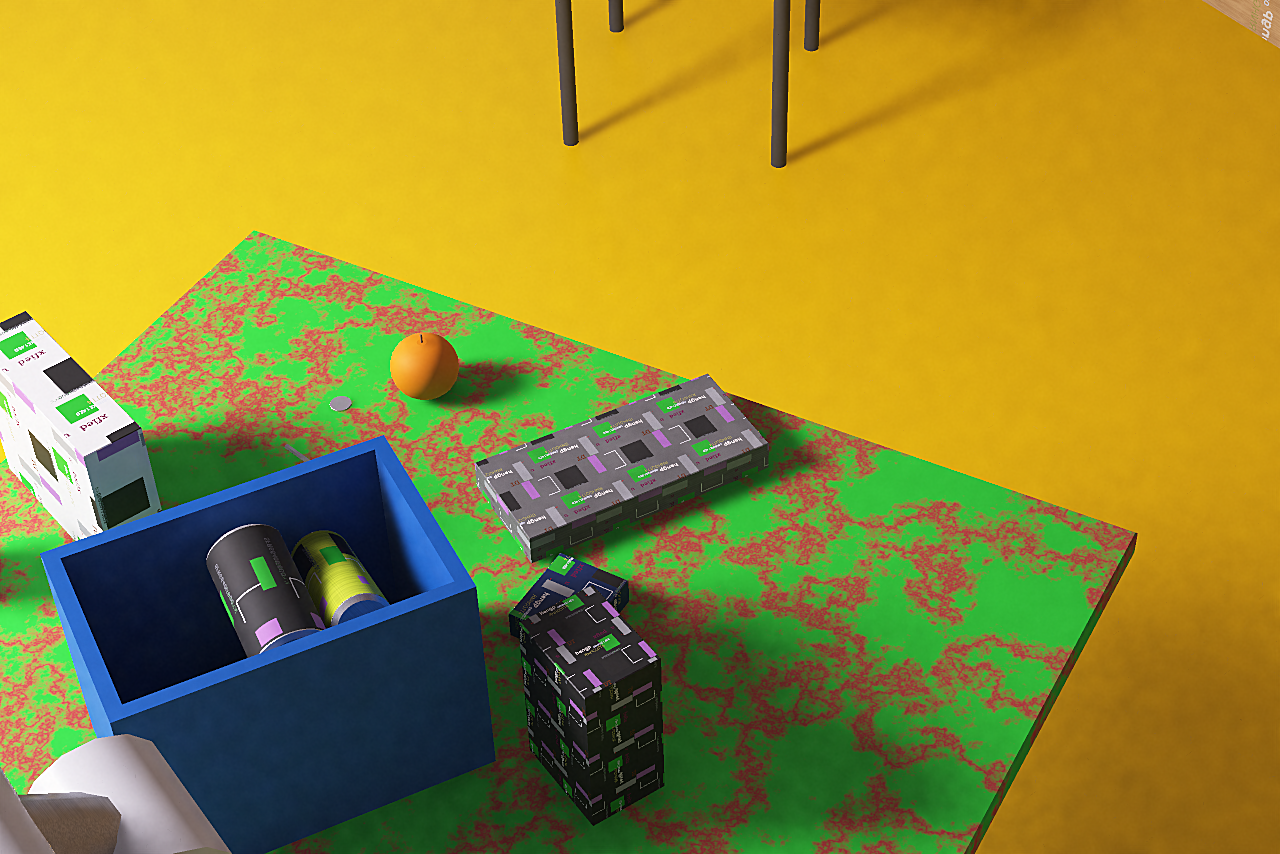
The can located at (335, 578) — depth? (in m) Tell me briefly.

Estimated at 1.80 m.

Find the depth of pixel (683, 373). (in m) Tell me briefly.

I'd estimate 3.48 m.

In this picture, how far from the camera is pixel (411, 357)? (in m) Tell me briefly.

It's roughly 2.19 m from the lens.

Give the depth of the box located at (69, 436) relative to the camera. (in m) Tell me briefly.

It's about 1.95 m away.

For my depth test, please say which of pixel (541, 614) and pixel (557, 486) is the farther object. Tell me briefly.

Looks like pixel (557, 486).

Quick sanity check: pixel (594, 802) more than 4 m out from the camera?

No

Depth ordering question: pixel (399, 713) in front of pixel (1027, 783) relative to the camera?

Yes

